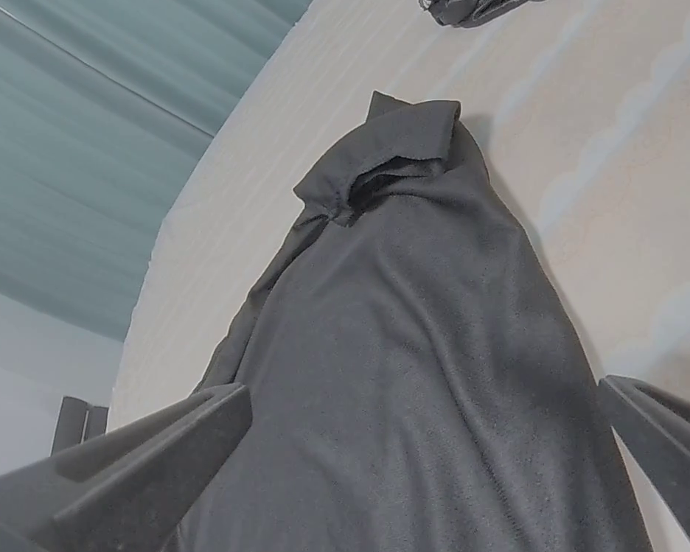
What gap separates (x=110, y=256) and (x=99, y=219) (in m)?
0.251

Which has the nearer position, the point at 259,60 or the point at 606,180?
the point at 606,180

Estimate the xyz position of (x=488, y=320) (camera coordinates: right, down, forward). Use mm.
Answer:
(63, 22, 164)

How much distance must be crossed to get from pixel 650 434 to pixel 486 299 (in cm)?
10.8

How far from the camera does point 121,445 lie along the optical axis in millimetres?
68

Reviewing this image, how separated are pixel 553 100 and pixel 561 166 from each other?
0.149 ft

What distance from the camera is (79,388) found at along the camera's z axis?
2143mm

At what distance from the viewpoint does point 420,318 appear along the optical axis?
0.642 feet

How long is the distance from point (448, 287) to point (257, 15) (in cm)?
152.7

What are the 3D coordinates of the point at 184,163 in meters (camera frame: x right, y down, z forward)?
(-0.749, -0.484, 1.671)

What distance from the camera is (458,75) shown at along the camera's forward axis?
0.249 metres

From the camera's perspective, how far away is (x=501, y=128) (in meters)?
0.198

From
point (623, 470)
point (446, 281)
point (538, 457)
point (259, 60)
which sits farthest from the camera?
point (259, 60)

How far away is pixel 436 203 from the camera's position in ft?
0.694

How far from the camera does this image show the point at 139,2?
45.63 inches

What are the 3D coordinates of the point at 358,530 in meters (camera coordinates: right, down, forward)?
(0.003, 0.130, 0.183)

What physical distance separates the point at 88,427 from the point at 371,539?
2486mm

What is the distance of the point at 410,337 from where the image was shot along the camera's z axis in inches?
7.84

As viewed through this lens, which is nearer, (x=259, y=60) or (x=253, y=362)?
(x=253, y=362)

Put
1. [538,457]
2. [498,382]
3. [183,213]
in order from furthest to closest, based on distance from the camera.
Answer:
[183,213]
[498,382]
[538,457]

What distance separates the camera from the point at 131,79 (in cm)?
136.6

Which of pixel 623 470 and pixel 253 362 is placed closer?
pixel 623 470

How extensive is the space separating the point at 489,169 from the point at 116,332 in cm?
277.9
